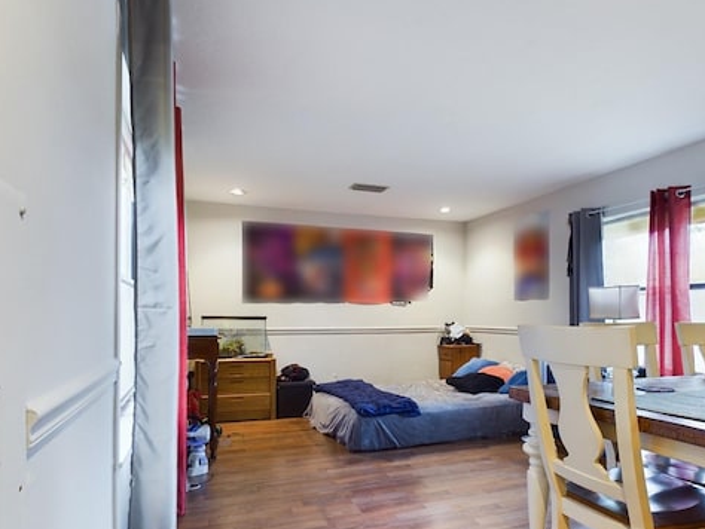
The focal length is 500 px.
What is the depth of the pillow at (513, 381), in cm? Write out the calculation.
Edges: (499, 390), (527, 378)
Real size ≈ 27.6 cm
Apparent size = √((527 - 499)² + (390 - 378)²) = 30 px
Depth = focal length · real size / apparent size = 500 · 27.6 / 30 = 460.0 cm
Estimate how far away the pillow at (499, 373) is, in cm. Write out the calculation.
Edges: (482, 368), (509, 379)
Real size ≈ 29.0 cm
Apparent size = √((509 - 482)² + (379 - 368)²) = 29 px
Depth = focal length · real size / apparent size = 500 · 29.0 / 29 = 500.0 cm
